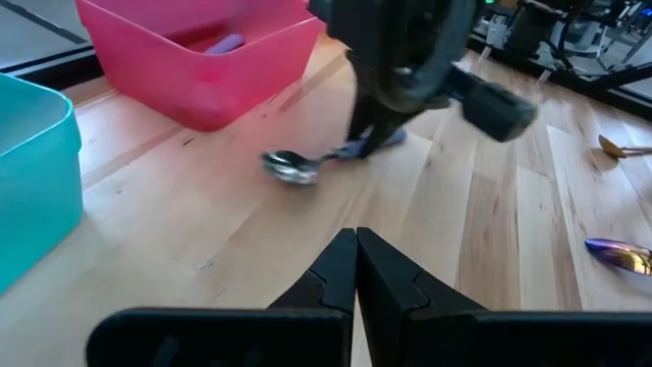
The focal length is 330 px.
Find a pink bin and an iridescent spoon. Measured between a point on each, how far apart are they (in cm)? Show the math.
Pink bin: pixel (153, 35), depth ≈ 20.9 cm
Iridescent spoon: pixel (621, 254), depth ≈ 25.7 cm
Gap in the image plane ≈ 37.5 cm
Depth gap = 25.7 - 20.9 = 4.8 cm
Distance = √(gap in the image plane² + depth gap²) = √(37.5² + 4.8²) = 37.8 cm
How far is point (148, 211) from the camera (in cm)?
19.2
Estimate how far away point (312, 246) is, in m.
0.204
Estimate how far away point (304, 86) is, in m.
0.348
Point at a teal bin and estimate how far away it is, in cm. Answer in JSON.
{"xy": [42, 209], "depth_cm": 14.9}
